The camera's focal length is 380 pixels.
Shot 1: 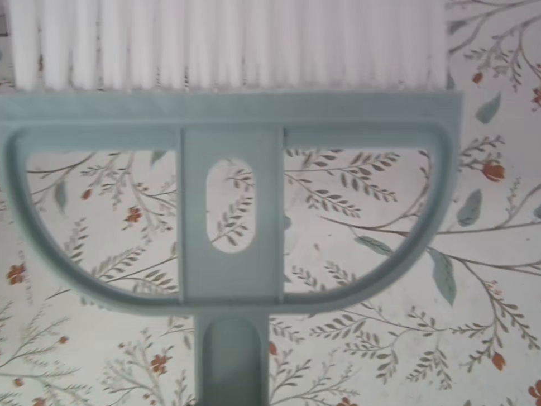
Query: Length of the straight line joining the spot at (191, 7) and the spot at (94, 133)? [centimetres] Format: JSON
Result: {"estimate_cm": 3.7}
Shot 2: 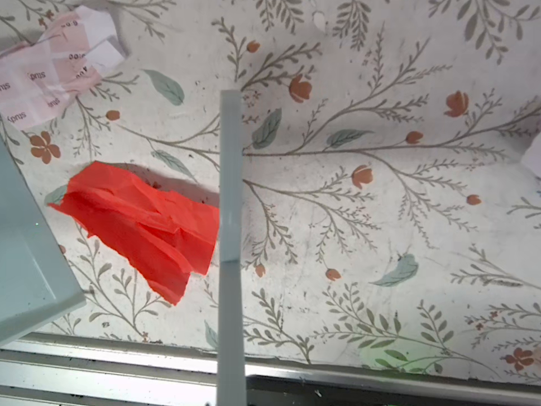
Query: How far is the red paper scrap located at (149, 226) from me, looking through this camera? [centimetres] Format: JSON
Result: {"estimate_cm": 22.2}
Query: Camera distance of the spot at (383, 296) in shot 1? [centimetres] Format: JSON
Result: {"estimate_cm": 28.1}
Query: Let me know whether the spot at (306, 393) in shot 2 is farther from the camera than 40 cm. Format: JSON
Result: {"estimate": false}
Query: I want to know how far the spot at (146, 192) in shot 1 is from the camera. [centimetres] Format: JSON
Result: {"estimate_cm": 31.1}
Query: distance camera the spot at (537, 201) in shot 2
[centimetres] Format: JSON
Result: {"estimate_cm": 21.8}
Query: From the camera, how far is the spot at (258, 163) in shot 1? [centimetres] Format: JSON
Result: {"estimate_cm": 9.1}
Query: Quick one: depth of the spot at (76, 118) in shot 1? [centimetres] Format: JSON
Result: {"estimate_cm": 8.5}
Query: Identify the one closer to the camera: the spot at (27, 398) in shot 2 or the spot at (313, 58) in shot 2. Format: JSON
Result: {"estimate": "spot at (313, 58) in shot 2"}
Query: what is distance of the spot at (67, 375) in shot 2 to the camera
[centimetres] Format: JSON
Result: {"estimate_cm": 24.9}
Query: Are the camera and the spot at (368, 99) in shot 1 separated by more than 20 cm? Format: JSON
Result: {"estimate": false}
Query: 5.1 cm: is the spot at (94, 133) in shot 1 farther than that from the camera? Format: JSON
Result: {"estimate": true}
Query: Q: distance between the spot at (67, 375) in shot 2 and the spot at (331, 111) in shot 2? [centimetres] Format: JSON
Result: {"estimate_cm": 24.3}
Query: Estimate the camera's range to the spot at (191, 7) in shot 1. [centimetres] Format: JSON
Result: {"estimate_cm": 9.1}
